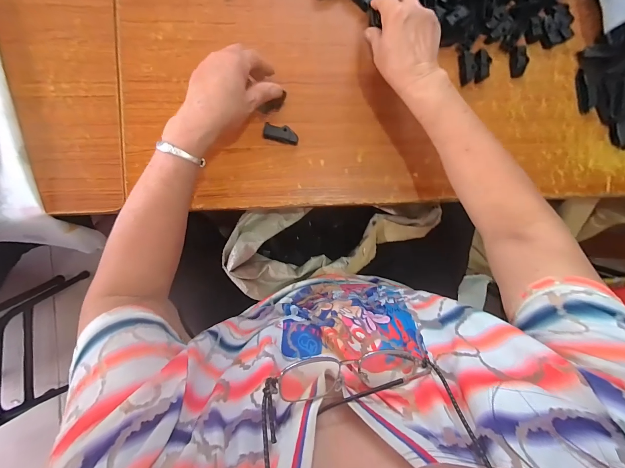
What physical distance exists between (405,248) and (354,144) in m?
0.232

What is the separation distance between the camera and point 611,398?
177 mm

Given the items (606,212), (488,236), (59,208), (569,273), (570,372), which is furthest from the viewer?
(606,212)

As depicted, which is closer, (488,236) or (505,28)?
(488,236)

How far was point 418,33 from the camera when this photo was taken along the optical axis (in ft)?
1.154

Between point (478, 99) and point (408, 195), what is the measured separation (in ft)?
0.624

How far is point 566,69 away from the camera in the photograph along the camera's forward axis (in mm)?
480

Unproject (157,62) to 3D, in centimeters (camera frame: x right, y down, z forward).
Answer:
(-21.8, -24.0, 41.7)

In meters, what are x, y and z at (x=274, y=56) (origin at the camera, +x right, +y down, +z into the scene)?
(-0.053, -0.253, 0.424)

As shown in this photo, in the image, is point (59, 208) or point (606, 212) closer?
point (59, 208)

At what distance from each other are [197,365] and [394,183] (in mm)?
348

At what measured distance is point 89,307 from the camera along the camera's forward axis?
31.4cm

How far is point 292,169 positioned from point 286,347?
0.250 metres

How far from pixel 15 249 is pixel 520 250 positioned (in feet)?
3.080

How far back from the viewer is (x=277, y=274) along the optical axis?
0.541 m

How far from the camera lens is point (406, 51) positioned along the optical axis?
0.356 metres

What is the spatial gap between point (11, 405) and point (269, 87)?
936 mm

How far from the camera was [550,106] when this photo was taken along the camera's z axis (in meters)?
0.477

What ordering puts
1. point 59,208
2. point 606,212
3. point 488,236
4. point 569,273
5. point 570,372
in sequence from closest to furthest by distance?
1. point 570,372
2. point 569,273
3. point 488,236
4. point 59,208
5. point 606,212

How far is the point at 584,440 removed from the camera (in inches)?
6.85

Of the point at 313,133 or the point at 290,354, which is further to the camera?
the point at 313,133

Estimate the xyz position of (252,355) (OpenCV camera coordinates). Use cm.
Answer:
(-6.1, 12.3, 30.1)

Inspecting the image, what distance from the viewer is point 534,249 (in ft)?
0.978
